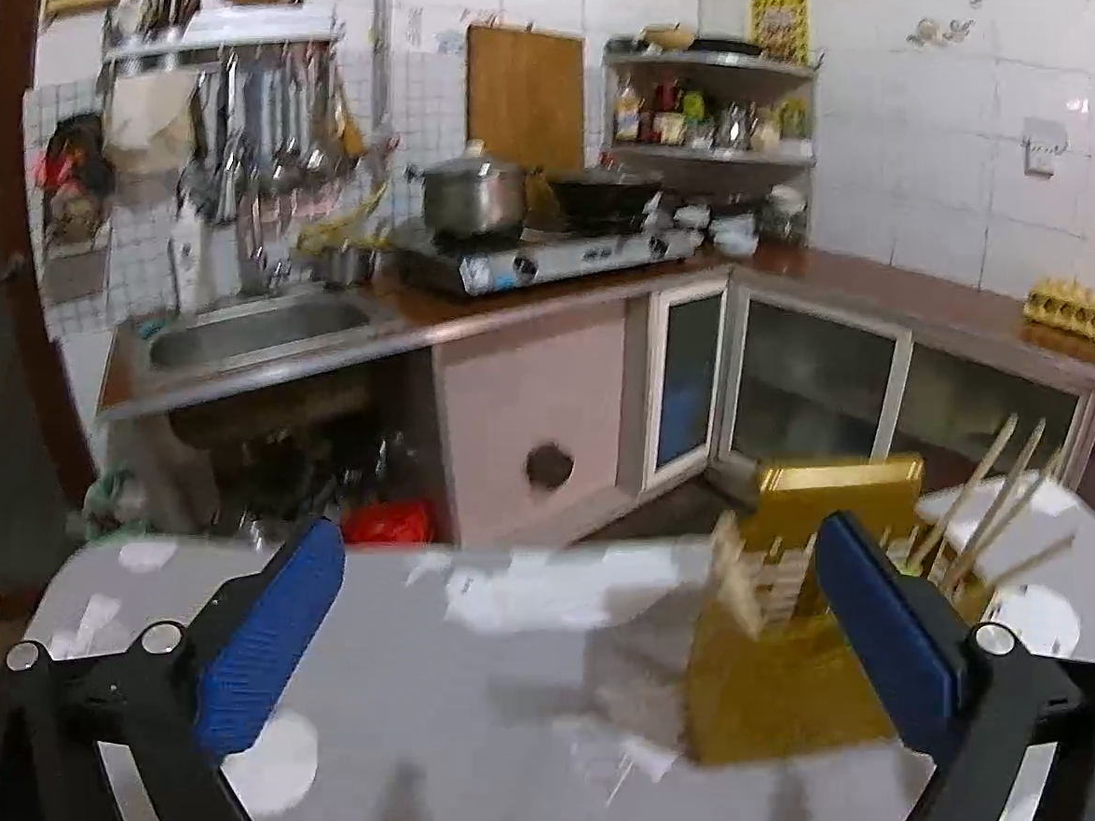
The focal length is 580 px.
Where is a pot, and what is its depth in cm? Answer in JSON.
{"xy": [483, 202], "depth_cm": 122.8}
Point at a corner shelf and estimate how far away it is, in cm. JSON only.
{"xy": [706, 118], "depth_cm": 186.3}
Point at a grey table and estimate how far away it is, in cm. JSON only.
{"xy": [483, 789], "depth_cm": 25.7}
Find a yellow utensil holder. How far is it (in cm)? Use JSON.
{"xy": [772, 677], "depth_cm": 24.0}
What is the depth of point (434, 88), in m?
1.452
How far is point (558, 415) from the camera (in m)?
1.374
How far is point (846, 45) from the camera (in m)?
1.617
